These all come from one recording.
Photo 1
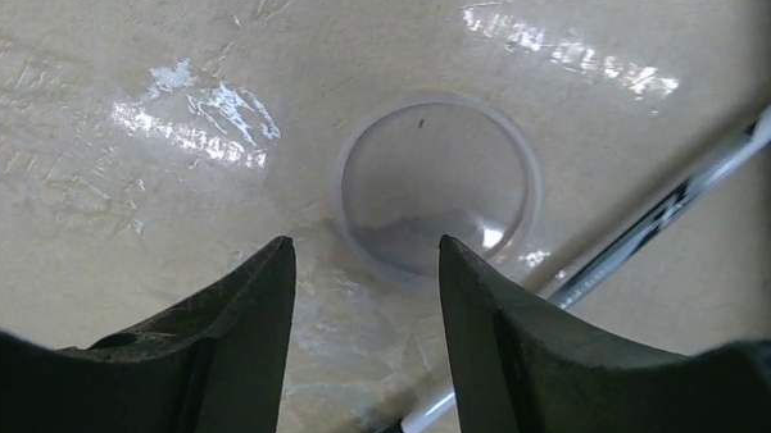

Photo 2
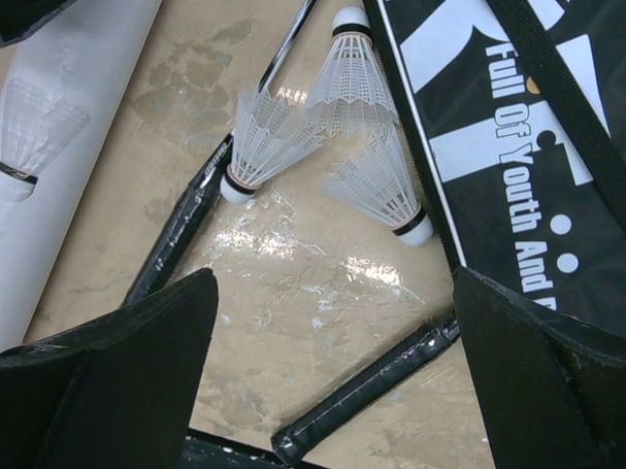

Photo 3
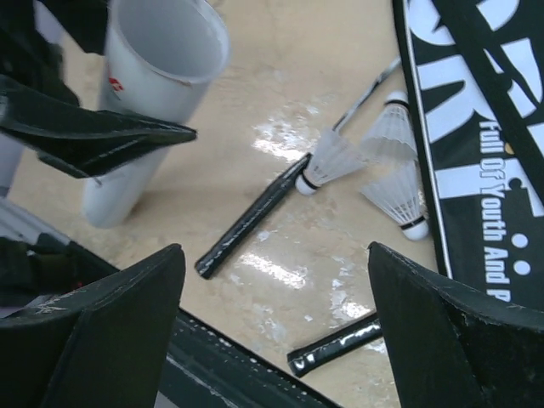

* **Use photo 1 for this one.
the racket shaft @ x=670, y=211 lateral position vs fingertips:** 4 inches to the right
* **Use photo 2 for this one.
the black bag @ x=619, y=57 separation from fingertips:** 8 inches
